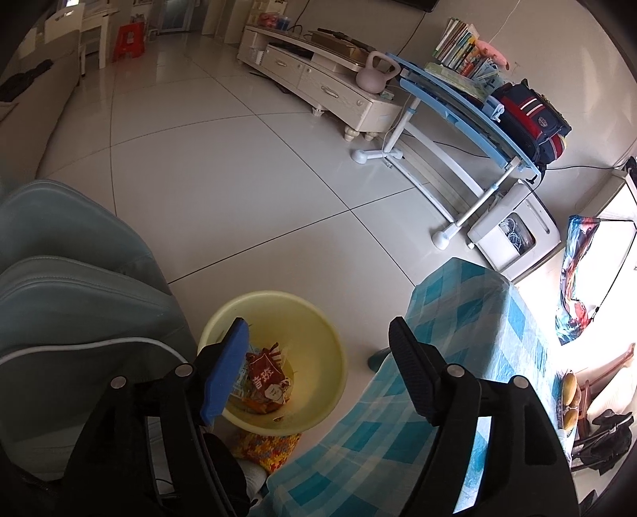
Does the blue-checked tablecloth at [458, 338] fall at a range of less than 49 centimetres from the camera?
Yep
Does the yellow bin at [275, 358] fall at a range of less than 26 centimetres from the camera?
Nope
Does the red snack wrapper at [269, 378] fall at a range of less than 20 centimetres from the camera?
Nope
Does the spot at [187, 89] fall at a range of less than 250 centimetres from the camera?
Yep
